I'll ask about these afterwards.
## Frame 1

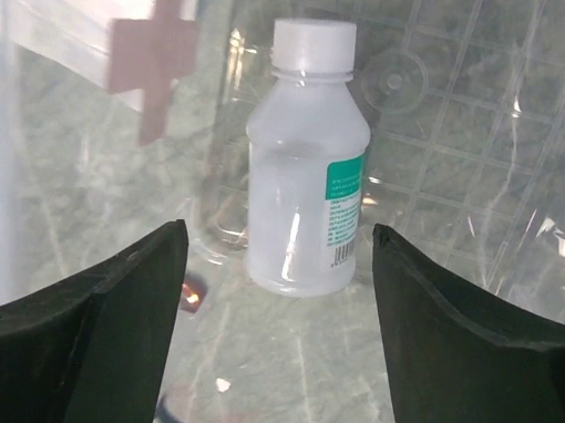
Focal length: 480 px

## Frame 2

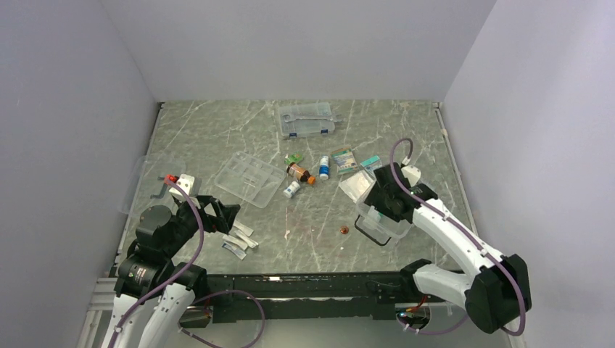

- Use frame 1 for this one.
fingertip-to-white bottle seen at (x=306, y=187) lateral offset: right 0.009 metres
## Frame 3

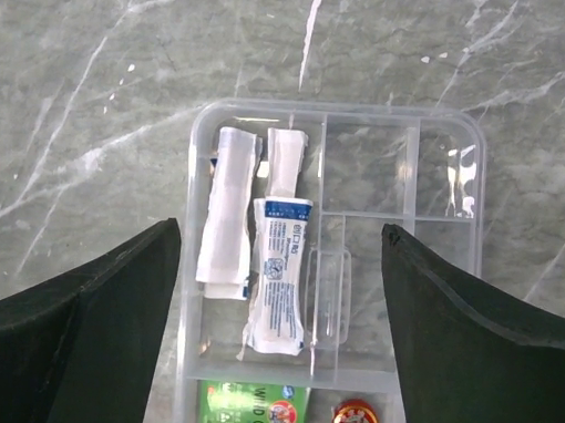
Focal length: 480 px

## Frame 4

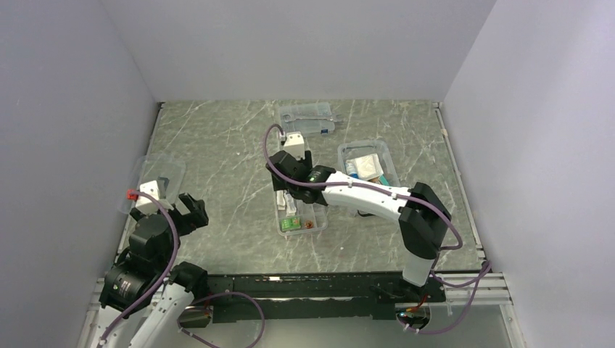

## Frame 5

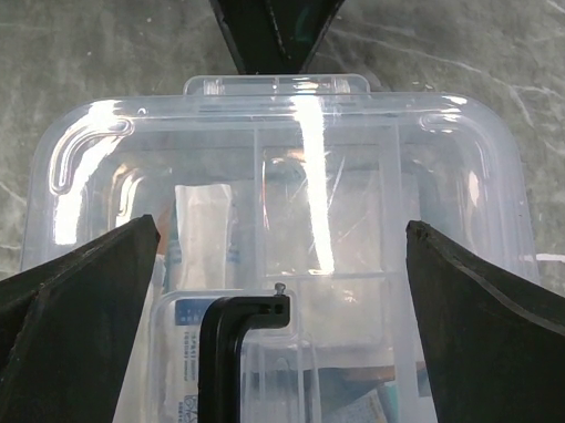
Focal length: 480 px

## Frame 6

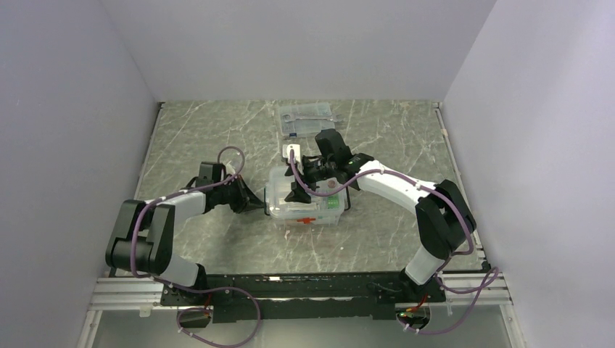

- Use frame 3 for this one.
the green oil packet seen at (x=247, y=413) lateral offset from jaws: left 0.020 metres
